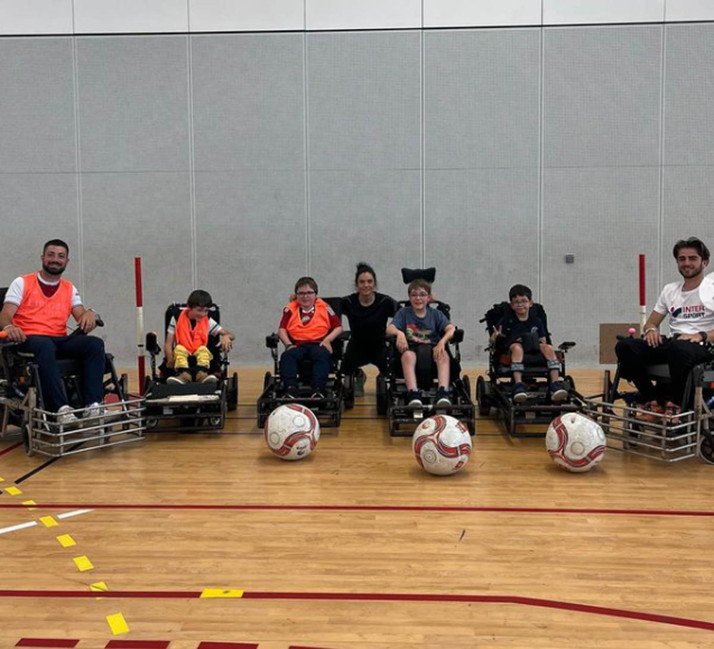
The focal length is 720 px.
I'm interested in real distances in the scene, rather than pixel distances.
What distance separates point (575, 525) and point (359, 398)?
11.8ft

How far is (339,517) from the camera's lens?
11.3ft

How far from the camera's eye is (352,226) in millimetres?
8664

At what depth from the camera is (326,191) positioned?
864cm

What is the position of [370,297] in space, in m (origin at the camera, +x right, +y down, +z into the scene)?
(0.12, -0.24, 6.28)

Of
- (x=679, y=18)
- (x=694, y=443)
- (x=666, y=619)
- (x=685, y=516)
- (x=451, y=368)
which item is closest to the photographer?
(x=666, y=619)

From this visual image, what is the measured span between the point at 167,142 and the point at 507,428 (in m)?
5.59

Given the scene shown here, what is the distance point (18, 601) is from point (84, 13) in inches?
308

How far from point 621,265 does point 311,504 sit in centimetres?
615

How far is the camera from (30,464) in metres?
4.48

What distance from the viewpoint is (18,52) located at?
8594mm

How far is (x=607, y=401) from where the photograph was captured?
5156 mm

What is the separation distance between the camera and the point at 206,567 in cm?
286

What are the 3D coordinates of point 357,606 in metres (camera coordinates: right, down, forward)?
(0.00, 0.98, 2.52)

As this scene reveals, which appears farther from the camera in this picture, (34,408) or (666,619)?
(34,408)

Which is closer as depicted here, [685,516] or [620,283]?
[685,516]

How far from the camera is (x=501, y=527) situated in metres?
3.28

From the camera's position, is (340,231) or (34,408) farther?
(340,231)

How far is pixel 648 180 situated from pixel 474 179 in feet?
6.65

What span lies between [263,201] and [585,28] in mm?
4254

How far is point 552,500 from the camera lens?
3.69 metres

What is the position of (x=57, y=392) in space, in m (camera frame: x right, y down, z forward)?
(-1.95, 0.44, 4.71)

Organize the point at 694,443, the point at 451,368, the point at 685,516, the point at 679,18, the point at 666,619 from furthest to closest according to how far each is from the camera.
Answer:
the point at 679,18, the point at 451,368, the point at 694,443, the point at 685,516, the point at 666,619
